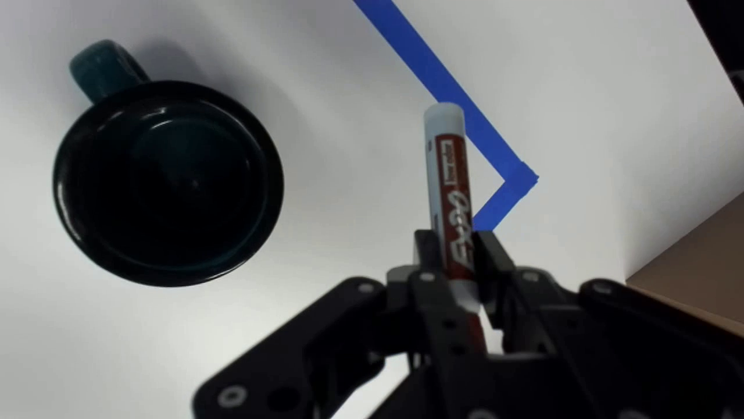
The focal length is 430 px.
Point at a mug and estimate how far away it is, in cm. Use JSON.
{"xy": [169, 178], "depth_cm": 27.7}
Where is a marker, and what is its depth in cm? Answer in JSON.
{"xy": [450, 208], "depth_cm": 16.6}
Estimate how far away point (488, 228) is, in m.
0.376
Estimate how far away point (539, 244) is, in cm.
39.8
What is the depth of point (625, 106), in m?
0.405
